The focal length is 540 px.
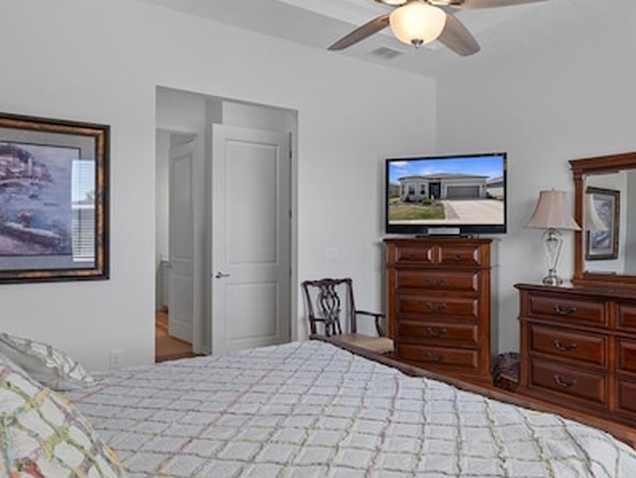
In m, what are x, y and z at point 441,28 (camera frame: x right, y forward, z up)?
(0.52, 2.20, 0.88)

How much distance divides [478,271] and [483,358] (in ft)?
2.23

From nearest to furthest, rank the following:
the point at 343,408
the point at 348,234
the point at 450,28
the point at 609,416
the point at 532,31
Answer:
the point at 343,408
the point at 450,28
the point at 609,416
the point at 532,31
the point at 348,234

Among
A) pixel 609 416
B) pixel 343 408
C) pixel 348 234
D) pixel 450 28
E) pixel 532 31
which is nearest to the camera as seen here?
pixel 343 408

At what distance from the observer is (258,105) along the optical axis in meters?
4.33

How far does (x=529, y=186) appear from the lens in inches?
173

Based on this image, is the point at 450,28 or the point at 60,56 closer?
the point at 450,28

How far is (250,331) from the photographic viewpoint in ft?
16.9

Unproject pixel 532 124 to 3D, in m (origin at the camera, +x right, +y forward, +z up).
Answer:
(1.80, 4.35, 0.96)

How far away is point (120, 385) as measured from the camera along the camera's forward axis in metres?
2.30

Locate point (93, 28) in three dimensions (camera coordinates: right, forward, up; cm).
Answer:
(-142, 359, 135)

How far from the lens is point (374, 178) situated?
4922 millimetres

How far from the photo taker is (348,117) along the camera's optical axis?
477 centimetres

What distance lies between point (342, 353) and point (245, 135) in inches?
117

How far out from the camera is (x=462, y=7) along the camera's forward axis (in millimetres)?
2279

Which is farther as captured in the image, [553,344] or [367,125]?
[367,125]

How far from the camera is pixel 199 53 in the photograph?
3989 mm

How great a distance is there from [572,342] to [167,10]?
358cm

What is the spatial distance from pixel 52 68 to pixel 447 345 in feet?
11.1

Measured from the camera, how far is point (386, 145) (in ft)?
16.4

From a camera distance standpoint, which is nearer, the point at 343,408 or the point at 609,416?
the point at 343,408

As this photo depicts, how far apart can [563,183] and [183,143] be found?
3.89 metres

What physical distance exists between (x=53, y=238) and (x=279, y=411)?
224 centimetres
